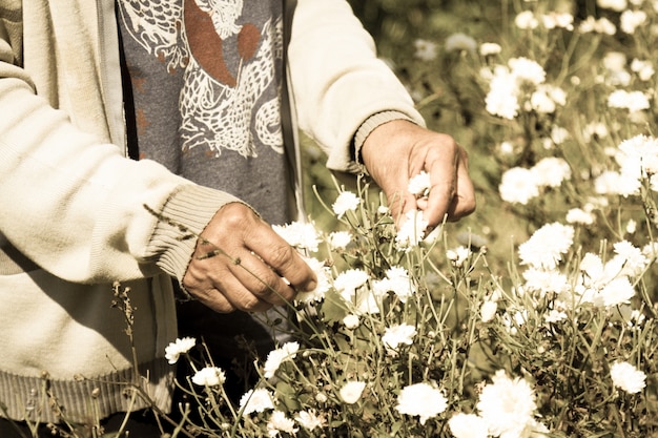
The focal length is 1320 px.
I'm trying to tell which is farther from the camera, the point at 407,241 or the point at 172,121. The point at 172,121.
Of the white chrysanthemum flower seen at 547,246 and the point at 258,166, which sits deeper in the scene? The point at 258,166.
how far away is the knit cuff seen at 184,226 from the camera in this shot 1.14m.
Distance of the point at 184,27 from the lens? 1.50m.
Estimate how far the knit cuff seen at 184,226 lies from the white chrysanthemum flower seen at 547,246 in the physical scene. 0.34m.
